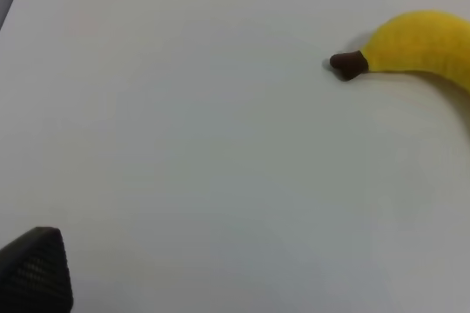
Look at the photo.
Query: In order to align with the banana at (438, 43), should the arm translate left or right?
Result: right
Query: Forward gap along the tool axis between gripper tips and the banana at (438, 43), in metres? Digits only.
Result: 0.315
